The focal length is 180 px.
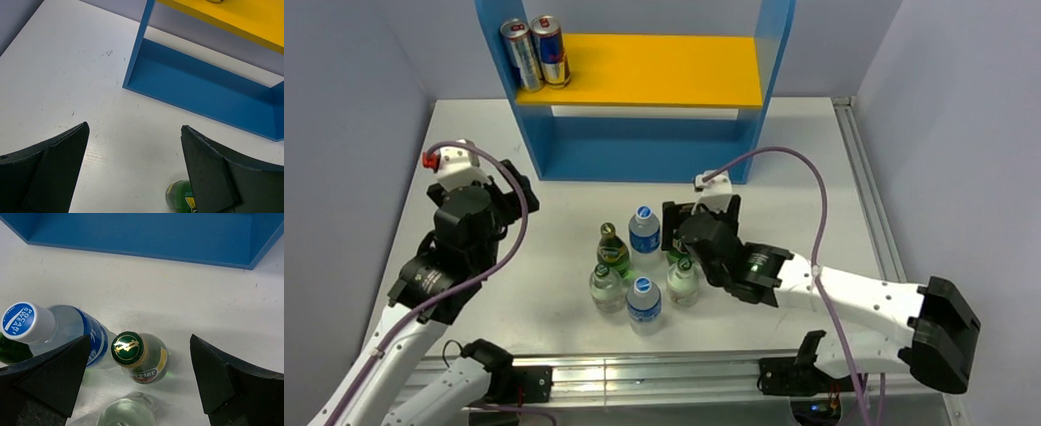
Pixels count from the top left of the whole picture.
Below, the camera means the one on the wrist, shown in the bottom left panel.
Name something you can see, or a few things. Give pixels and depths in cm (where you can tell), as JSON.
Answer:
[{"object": "blue-capped bottle", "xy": [53, 330], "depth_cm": 14.0}, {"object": "green glass bottle", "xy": [138, 357]}]

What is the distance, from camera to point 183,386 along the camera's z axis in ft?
0.936

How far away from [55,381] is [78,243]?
370 millimetres

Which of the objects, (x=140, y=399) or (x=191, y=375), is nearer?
(x=140, y=399)

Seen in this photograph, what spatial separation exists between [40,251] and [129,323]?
0.283m

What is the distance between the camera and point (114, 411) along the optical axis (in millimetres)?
172

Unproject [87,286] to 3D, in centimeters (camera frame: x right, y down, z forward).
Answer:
(-12.2, -6.6, 36.2)

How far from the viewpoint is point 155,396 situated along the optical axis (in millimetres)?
287

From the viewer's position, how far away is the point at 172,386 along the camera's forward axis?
0.943 feet

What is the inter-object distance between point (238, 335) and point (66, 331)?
0.894 ft

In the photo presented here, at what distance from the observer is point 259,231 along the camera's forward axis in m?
0.296

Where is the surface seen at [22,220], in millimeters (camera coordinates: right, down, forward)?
(-273, -218, 384)

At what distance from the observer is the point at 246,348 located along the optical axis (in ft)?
0.951

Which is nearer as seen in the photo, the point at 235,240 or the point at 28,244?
the point at 235,240

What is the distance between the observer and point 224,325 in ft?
1.001

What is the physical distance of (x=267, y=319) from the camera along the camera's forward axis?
29.9 centimetres

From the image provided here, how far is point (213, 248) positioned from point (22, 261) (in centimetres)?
42.7

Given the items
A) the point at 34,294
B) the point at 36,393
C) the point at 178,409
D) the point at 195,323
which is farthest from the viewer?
the point at 34,294
